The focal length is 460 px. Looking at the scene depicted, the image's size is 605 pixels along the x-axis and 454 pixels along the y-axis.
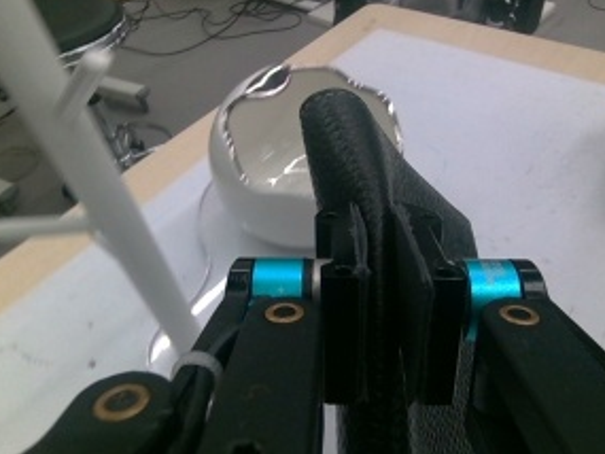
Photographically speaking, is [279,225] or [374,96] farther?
[374,96]

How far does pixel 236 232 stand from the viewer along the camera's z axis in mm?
362

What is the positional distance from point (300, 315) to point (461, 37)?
2.063 ft

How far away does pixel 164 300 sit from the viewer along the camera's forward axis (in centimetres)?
25.0

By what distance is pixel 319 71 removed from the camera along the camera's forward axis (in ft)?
1.112

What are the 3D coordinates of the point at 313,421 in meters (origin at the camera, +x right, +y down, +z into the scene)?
(0.001, 0.023, 0.053)

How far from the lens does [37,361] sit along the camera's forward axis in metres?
0.316

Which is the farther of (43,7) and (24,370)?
(43,7)

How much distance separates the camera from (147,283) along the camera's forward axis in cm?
23.7

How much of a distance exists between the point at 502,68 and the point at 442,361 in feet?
1.721

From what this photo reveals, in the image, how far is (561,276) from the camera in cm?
31.9

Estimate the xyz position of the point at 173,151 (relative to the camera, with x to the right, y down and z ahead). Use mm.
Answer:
(-134, -78, 491)

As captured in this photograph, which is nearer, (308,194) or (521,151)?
(308,194)

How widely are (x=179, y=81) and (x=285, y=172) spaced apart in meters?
1.653

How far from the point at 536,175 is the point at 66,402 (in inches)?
15.69

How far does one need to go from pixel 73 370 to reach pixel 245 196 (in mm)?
163

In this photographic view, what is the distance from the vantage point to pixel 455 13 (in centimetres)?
180.6

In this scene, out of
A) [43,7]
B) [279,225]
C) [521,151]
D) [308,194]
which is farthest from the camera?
[43,7]

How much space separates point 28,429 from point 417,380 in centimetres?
28.9

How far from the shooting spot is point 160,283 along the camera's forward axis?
0.241 m

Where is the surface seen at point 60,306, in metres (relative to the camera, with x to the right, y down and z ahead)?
(-0.176, 0.058, 0.346)

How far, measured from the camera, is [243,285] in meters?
0.090

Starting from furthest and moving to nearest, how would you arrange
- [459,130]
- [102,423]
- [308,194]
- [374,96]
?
1. [459,130]
2. [374,96]
3. [308,194]
4. [102,423]
